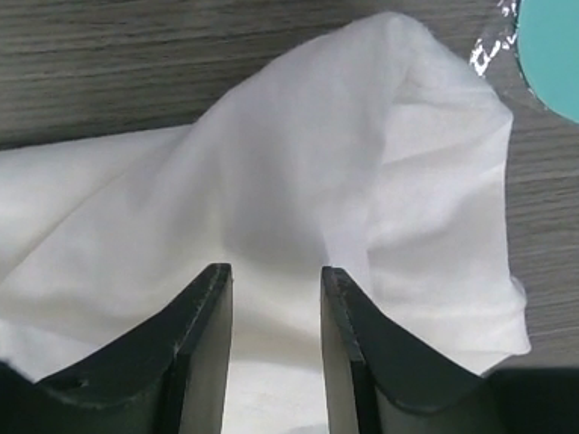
Question: Compared with the jaws, is the white cloth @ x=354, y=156 on the left or the right?
Answer: right

Question: The white cloth is how far from the camera (cm)? A rough figure will do. Number only.
Answer: 15

